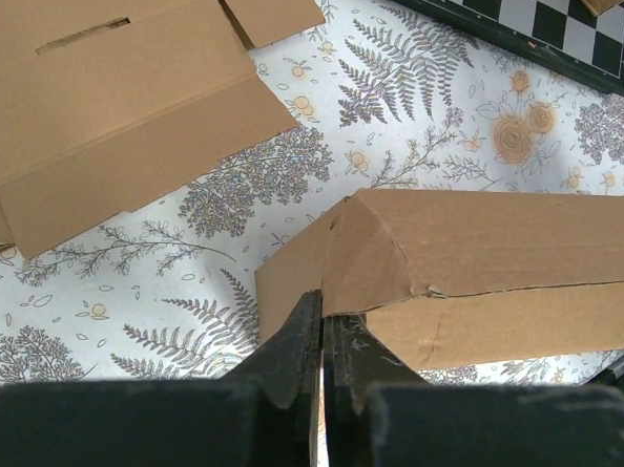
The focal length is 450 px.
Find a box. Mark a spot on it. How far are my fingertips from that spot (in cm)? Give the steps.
Where the fingertips would meet: pixel (328, 303), depth ≈ 14.9 cm
Box: pixel (485, 277), depth ≈ 12.1 cm
Ahead = object depth - fingertip depth = 12.1 - 14.9 = -2.8 cm
Right of the fingertips ≈ 4.3 cm
Down from the fingertips ≈ -1.0 cm
Total distance = sqrt(ahead^2 + right^2 + down^2) = sqrt((-2.8)^2 + 4.3^2 + (-1.0)^2) = 5.2 cm
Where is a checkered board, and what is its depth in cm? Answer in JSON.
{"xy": [535, 21], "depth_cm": 39.5}
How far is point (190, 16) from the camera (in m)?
0.30
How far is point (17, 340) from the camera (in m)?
0.27
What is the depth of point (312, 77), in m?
0.34
